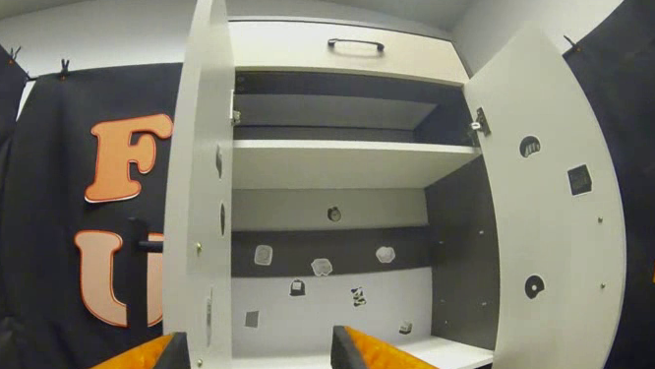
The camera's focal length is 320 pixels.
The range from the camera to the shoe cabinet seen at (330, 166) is 7.7 in.
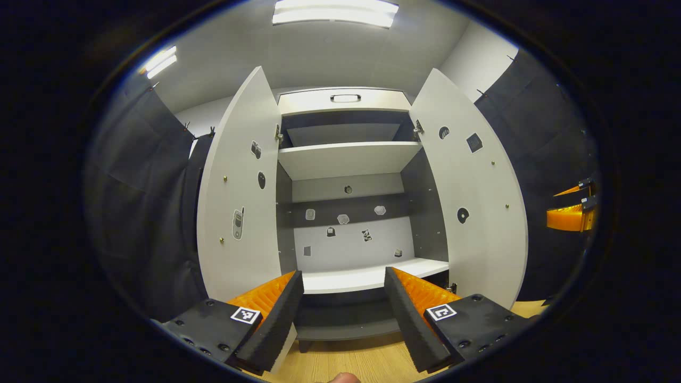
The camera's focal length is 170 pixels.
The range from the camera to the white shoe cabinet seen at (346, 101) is 6.9 in.
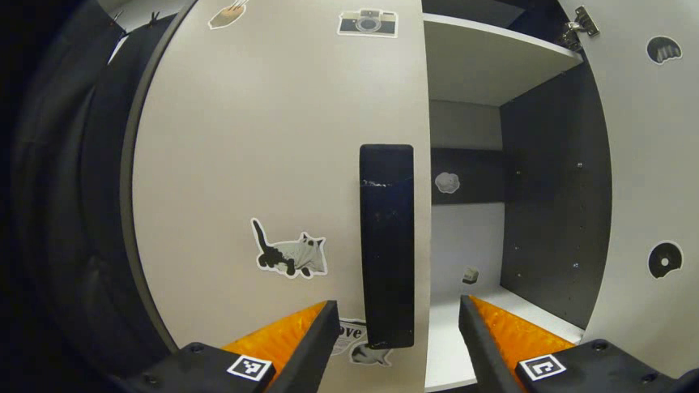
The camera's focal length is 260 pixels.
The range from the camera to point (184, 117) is 7.0 in.
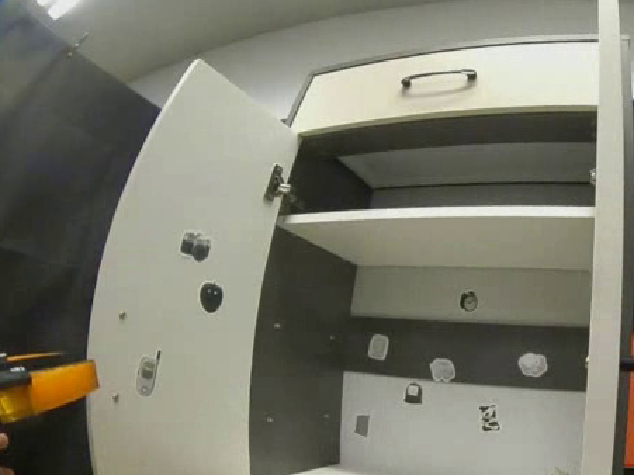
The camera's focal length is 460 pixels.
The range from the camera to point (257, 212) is 26.8 in.
